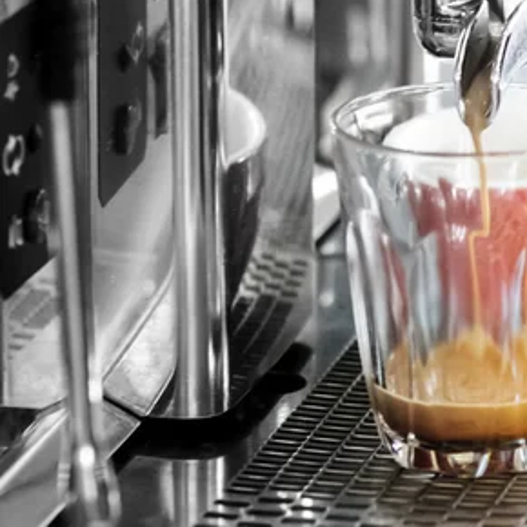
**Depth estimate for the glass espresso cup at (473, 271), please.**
Approximately 694 millimeters

